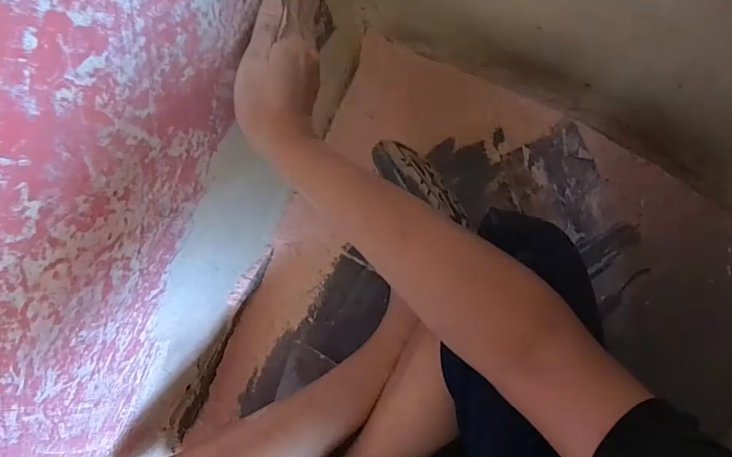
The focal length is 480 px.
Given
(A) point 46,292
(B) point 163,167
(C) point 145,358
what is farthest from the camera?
(C) point 145,358

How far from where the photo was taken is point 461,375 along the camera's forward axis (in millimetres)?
424

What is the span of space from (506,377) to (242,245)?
0.349 metres

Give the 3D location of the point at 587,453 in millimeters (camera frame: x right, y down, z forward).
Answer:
(142, 131, 244)

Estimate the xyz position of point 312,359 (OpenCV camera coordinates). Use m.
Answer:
(-0.068, 0.175, 0.617)

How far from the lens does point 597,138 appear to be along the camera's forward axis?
0.556 meters

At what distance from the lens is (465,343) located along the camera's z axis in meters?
0.344

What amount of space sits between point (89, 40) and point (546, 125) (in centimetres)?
52.1

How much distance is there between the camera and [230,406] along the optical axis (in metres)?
0.625

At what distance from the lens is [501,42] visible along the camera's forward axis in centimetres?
47.8

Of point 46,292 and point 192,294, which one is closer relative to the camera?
point 46,292

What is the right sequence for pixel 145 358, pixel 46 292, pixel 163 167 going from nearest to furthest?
pixel 46 292 < pixel 163 167 < pixel 145 358

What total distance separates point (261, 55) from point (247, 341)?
0.405m

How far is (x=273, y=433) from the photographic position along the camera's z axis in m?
0.489

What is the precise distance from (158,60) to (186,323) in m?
0.315

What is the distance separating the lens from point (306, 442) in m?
0.492

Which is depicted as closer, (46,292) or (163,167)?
(46,292)

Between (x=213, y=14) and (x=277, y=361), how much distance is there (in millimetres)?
454

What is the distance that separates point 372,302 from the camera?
23.84 inches

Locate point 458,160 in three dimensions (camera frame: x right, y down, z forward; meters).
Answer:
(0.120, -0.086, 0.601)

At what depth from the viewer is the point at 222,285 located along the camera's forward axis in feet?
1.804

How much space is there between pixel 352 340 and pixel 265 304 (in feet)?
0.413
